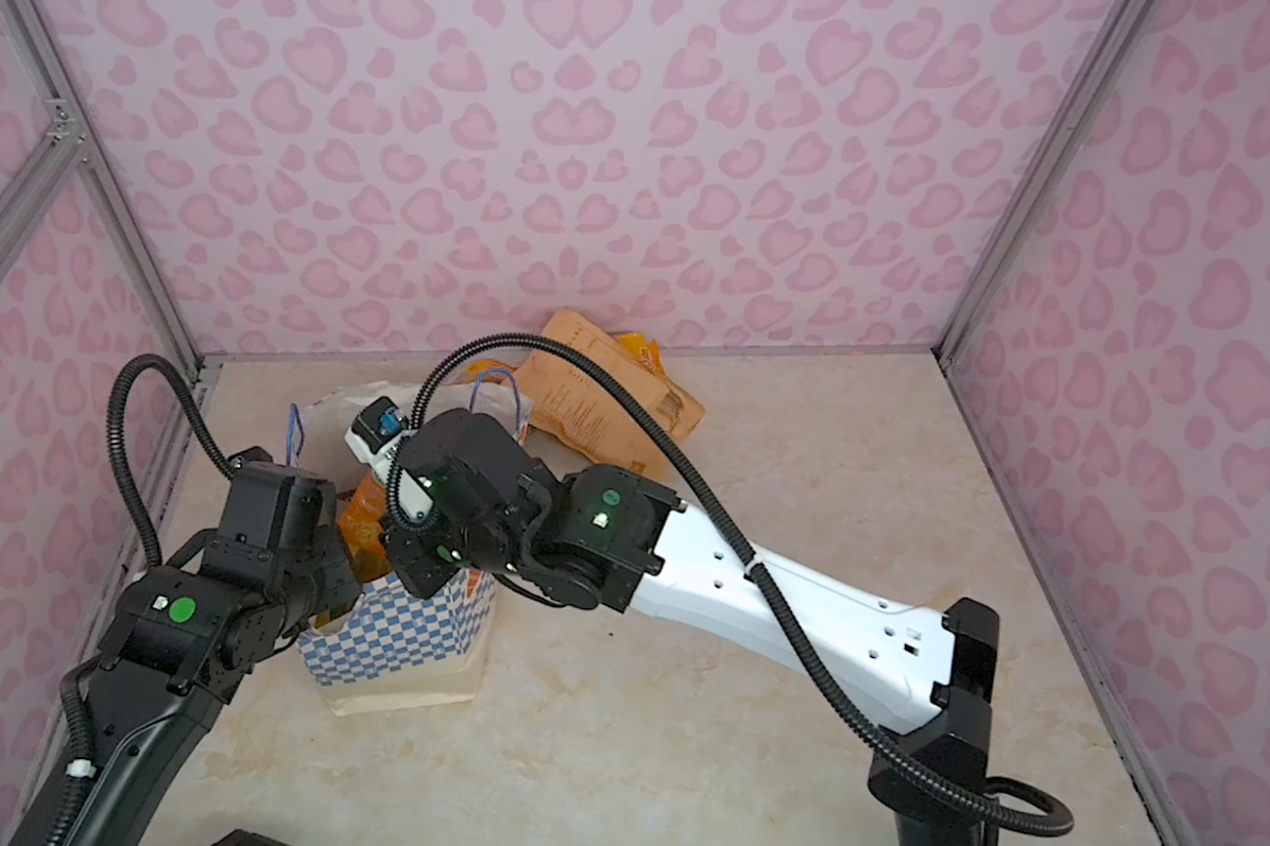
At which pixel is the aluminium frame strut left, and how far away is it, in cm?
(51, 162), 87.7 cm
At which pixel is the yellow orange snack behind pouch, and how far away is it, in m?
(634, 340), 1.178 m
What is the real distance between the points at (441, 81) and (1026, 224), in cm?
78.8
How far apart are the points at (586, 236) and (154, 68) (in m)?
0.565
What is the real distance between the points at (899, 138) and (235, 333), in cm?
97.6
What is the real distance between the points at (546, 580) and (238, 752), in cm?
54.9
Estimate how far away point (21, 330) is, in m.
0.885
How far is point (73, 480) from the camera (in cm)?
97.5
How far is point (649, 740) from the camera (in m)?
0.861
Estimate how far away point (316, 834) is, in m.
0.800
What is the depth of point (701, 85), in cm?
94.5
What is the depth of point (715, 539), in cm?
48.4
